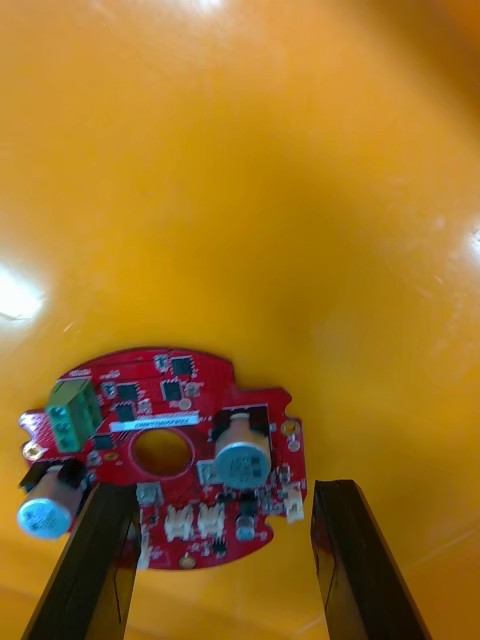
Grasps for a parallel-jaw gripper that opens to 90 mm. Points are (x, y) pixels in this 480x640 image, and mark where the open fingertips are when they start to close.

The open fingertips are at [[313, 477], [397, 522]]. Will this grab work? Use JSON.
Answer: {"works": false, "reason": "misses"}

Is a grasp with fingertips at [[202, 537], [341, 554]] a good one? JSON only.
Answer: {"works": false, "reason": "misses"}

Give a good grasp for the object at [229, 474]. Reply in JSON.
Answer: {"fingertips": [[178, 441], [301, 443]]}

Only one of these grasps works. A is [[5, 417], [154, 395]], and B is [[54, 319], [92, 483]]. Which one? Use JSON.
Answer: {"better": "A", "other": "blocked"}

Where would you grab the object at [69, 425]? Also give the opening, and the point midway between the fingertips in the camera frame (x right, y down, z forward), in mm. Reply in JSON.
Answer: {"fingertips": [[22, 410], [130, 406]], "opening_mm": 33, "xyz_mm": [-47, 30, 118]}

